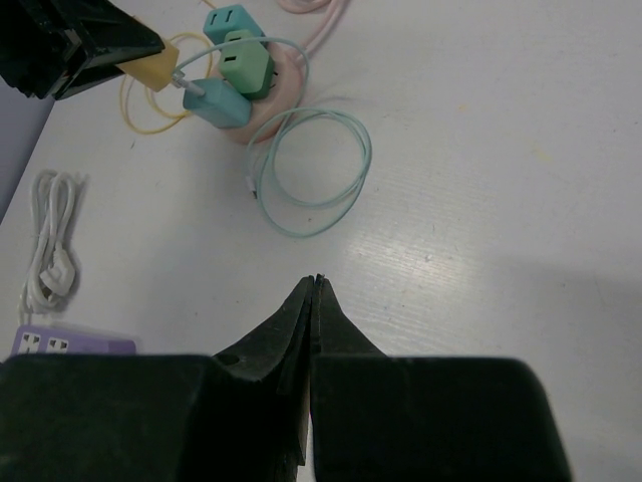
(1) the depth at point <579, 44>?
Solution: Point <579, 44> sits about 28.2 centimetres away.
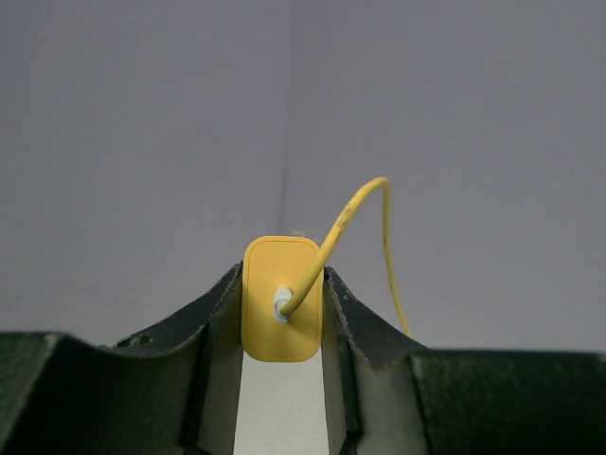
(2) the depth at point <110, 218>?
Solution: Point <110, 218> sits about 33.1 centimetres away.
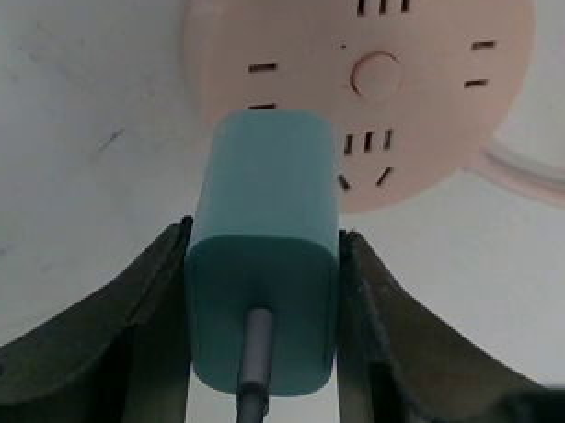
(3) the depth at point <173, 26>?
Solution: Point <173, 26> sits about 20.7 centimetres away.
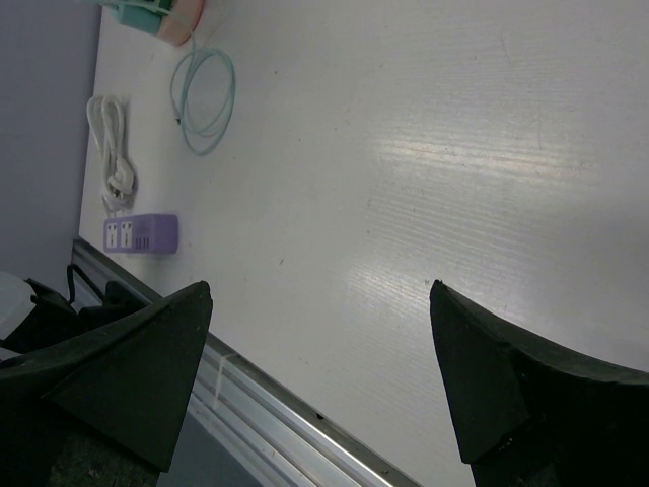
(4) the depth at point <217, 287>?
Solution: Point <217, 287> sits about 43.5 centimetres away.
